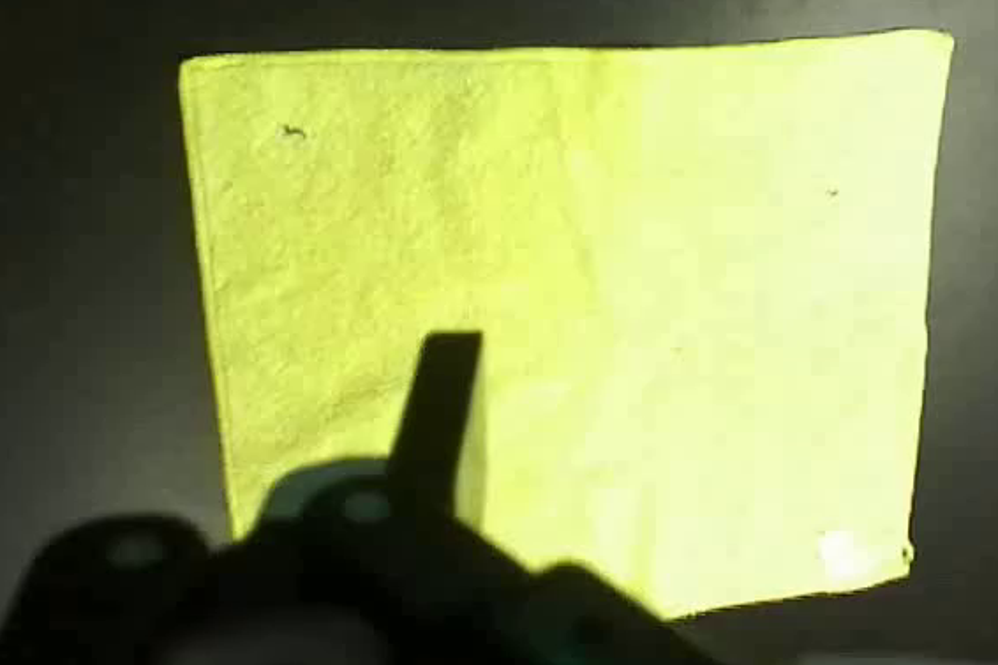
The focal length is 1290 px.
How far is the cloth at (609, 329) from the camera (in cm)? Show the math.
Actual size ≈ 36.1 cm
Edges: (210, 344), (923, 319)
Size in the image = √((923 - 210)² + (344 - 319)²) = 713 px
Distance = focal length · actual size / size in the image = 1290 · 36.1 / 713 = 65.3 cm
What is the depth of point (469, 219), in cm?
59.9
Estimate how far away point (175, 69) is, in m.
0.541
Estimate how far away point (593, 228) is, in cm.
61.7
